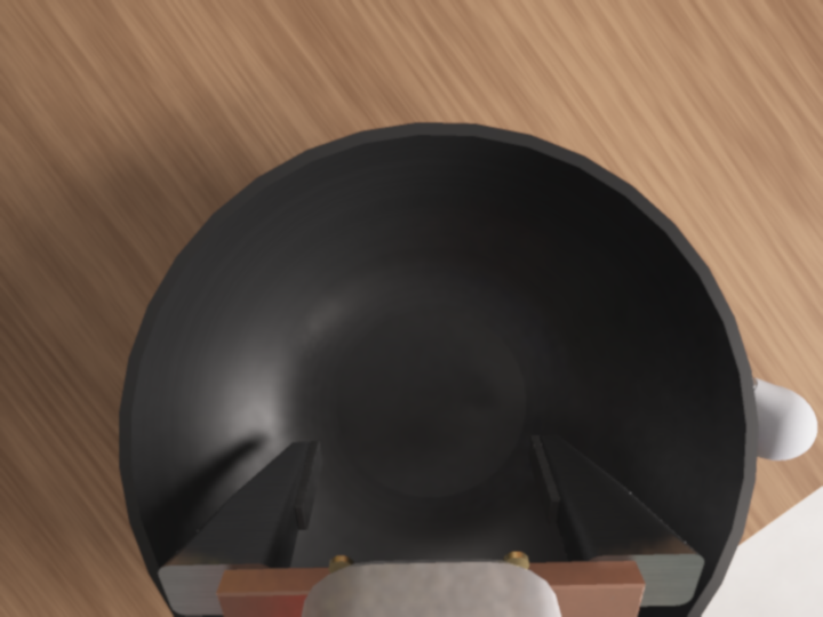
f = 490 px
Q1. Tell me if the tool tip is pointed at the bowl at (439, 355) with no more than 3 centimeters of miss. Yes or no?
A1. Yes.

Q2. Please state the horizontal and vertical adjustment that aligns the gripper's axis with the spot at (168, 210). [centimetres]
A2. Approximately 8.5 centimeters to the left and 5.8 centimeters up.

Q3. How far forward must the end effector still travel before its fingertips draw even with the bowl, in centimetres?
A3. I'd say 2.7 centimeters.

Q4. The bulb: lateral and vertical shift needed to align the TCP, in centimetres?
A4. Approximately 10.6 centimeters to the right and 0.7 centimeters up.

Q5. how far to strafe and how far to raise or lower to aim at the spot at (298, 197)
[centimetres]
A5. Approximately 3.3 centimeters to the left and 7.1 centimeters up.

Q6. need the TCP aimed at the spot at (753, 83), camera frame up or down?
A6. Up, as the camera sees it.

